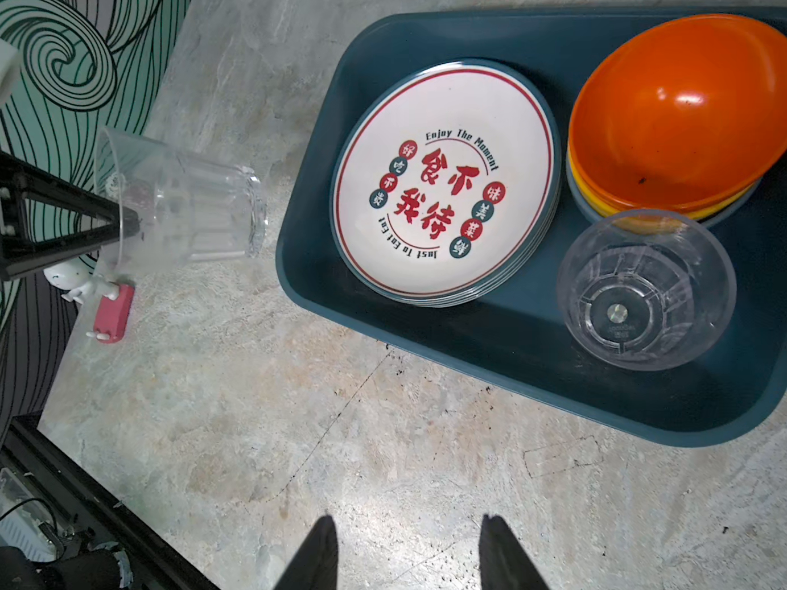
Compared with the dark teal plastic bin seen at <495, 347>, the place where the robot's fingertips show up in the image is lower.
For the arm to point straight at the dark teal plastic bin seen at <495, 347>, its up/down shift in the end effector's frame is 7.6cm down.
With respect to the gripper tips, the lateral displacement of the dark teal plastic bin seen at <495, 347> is 7.6cm right.
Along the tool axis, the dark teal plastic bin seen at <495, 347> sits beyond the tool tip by 21.0cm.
